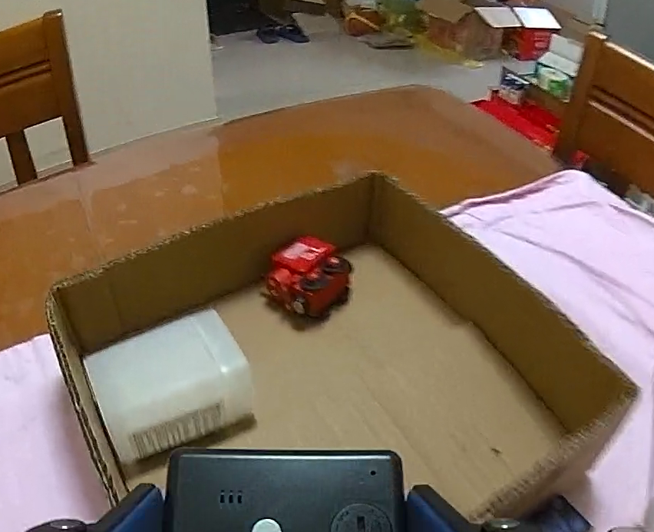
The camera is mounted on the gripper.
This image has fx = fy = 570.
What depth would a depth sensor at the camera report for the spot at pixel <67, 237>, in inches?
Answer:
18.8
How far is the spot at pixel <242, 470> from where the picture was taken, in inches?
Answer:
5.6
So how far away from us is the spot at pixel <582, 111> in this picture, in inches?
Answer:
26.2
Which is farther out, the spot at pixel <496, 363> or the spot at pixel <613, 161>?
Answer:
spot at pixel <613, 161>
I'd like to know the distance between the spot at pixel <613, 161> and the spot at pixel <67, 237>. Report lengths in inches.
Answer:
24.7
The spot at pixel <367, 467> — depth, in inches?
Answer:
5.7
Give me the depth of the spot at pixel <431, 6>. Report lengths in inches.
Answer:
123.7
